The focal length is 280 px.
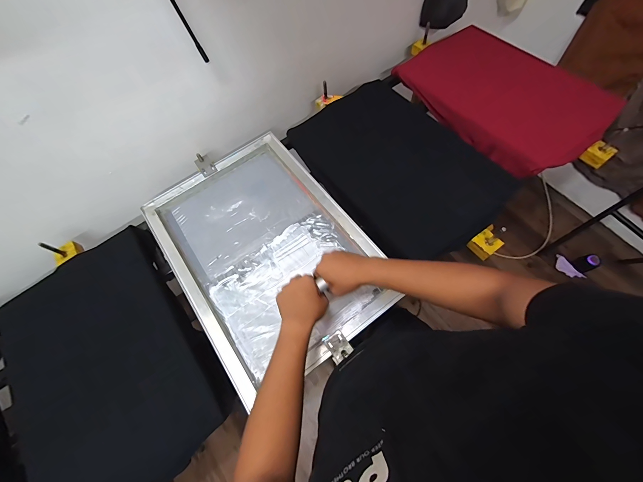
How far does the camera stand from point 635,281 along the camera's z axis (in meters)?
1.538

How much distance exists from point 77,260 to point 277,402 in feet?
2.659

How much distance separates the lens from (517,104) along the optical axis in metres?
1.085

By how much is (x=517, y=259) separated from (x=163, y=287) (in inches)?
69.09

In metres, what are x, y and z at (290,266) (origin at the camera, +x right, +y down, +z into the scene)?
(-0.083, 0.069, 0.750)

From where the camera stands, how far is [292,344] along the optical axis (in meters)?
0.468

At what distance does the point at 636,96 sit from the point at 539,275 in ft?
2.955

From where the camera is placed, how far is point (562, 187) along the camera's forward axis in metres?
1.698

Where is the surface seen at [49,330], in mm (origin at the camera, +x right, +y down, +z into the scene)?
(-767, 251, 792)

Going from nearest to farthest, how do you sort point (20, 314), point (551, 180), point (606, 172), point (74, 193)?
point (20, 314)
point (74, 193)
point (606, 172)
point (551, 180)

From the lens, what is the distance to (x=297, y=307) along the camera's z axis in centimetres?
51.7

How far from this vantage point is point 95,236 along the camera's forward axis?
1.010 meters

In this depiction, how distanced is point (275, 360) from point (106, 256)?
705 mm

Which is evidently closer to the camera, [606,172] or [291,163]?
[291,163]

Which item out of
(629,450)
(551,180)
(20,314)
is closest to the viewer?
(629,450)

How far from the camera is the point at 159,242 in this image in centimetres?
79.0

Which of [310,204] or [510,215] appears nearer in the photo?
[310,204]

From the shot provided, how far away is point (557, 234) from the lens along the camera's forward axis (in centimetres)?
166.0

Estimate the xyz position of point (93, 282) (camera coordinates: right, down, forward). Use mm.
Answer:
(-682, 123, 841)

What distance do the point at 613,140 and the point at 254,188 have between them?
1653mm

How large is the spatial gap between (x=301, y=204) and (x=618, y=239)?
1890 millimetres

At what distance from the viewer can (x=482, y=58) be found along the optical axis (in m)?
1.093
